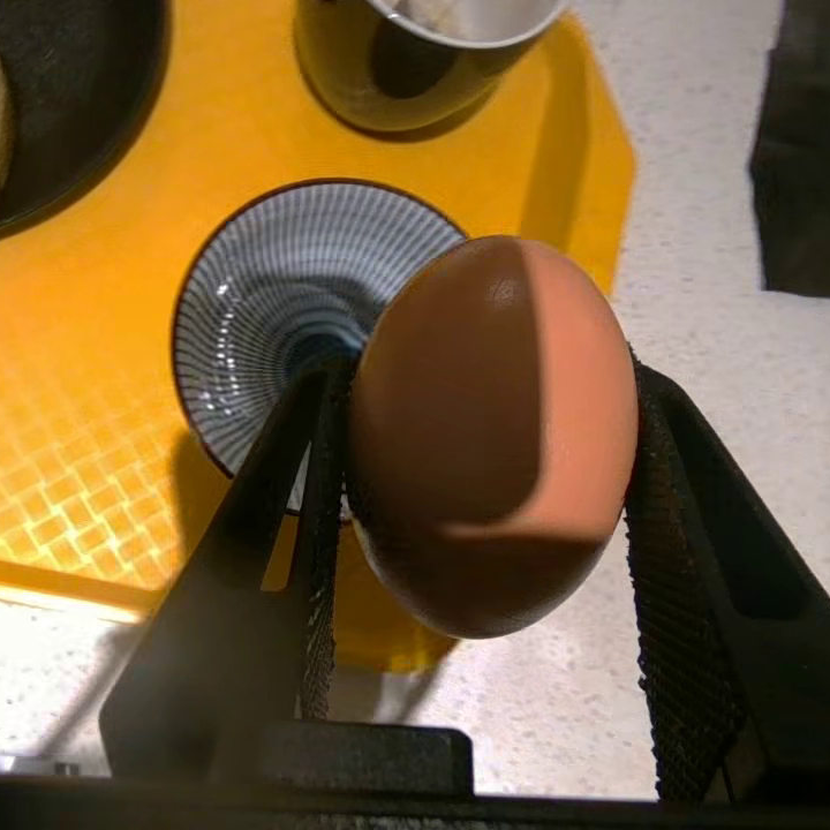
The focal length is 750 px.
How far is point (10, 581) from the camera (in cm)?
24.4
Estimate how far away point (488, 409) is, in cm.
9.9
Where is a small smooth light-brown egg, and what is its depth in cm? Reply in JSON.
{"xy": [493, 432], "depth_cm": 9.9}
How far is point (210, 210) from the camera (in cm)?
27.9
